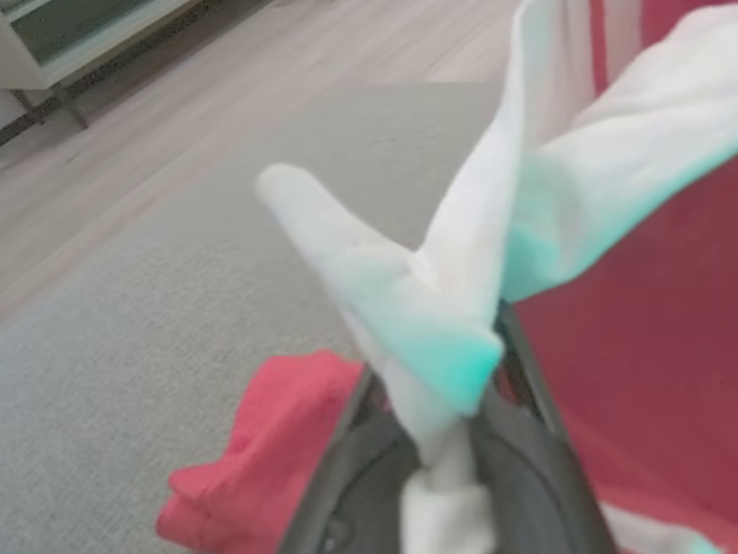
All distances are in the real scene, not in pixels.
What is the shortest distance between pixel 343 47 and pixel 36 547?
5.331ft

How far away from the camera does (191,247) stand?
41.2 cm

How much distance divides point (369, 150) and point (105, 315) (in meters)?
0.172

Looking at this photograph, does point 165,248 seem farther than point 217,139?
No

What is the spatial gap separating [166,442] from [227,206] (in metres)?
0.187

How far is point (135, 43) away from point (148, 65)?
0.364 feet

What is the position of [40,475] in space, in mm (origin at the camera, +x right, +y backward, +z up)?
(-136, -306, -82)

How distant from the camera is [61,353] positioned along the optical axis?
1.250ft

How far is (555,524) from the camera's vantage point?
0.064 metres

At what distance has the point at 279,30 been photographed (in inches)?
81.46

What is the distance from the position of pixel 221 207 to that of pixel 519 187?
36.5 cm

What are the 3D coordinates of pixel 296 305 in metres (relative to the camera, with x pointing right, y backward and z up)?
(-0.031, -0.313, -0.012)

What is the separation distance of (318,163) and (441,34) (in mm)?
1245

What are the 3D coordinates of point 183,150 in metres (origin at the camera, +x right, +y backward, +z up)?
(-0.412, -1.616, 0.284)

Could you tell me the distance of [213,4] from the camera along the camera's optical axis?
8.521 feet

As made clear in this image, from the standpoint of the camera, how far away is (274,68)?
1824 mm

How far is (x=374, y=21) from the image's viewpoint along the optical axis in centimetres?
179.6

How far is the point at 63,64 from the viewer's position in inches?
77.71

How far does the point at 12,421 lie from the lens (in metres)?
0.351
